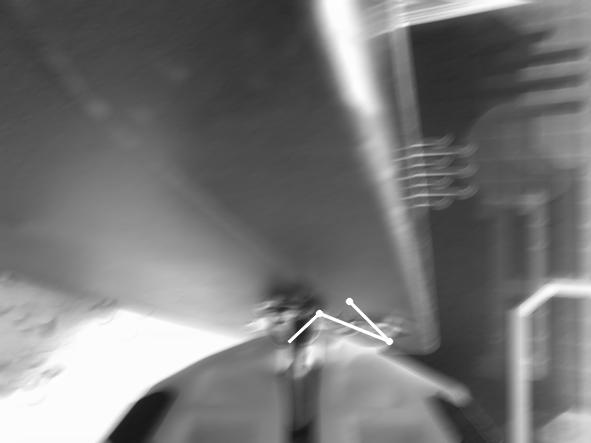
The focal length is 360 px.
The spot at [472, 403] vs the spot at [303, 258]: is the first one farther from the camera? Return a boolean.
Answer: True
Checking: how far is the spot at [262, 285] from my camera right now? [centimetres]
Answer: Around 8.5cm.
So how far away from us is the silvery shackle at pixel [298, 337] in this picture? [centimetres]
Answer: Around 7.6cm.
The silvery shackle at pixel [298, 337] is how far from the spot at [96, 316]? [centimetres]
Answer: Around 6.3cm.
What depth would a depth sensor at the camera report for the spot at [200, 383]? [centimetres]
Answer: Around 6.5cm.
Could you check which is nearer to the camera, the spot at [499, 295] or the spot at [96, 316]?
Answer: The spot at [96, 316].
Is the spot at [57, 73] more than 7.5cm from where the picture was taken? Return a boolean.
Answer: False
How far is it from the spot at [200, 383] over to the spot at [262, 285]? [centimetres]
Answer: Around 2.6cm.
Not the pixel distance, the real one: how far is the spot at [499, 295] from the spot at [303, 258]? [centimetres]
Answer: Around 63.4cm.
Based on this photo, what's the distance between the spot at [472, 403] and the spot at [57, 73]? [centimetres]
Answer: Around 72.3cm.
